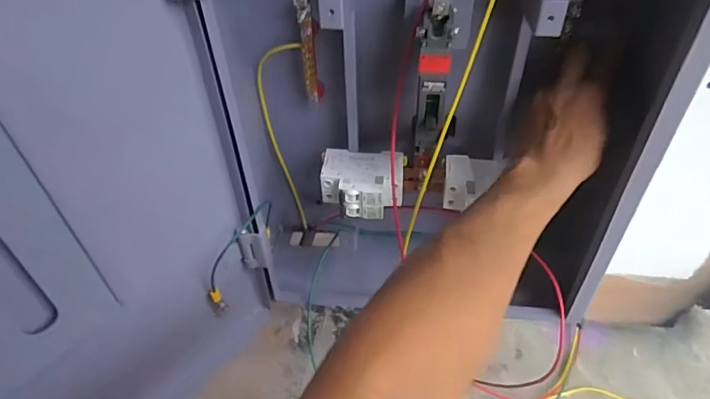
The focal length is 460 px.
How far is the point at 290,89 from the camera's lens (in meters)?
0.505

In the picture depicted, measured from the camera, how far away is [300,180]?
0.595 meters

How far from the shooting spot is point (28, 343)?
33.5 centimetres

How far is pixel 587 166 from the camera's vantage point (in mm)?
374

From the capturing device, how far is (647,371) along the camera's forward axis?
70.8cm

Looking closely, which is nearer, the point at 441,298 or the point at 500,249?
the point at 441,298

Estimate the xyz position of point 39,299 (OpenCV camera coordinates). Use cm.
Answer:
(-21.8, 6.9, 32.9)

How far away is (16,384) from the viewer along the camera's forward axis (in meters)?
0.340

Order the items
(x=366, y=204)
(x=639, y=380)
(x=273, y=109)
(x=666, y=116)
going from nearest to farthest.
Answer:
1. (x=666, y=116)
2. (x=366, y=204)
3. (x=273, y=109)
4. (x=639, y=380)

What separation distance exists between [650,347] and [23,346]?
2.631ft

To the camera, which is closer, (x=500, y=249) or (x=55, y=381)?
(x=500, y=249)

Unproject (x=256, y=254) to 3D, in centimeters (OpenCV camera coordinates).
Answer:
(-10.2, 5.6, 48.4)

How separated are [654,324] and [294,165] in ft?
2.064

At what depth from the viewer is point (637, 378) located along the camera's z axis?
27.48 inches

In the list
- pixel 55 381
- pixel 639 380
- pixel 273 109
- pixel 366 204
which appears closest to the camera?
pixel 55 381

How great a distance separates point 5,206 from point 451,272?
10.93 inches

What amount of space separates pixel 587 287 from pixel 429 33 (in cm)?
30.1

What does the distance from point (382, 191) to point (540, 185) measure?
0.161m

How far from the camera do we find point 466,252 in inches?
12.34

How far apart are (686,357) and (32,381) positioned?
0.827 meters

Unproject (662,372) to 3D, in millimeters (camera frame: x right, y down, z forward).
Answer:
(474, 265, 703)

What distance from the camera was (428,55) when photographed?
36.9 cm

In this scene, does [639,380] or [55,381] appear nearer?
[55,381]
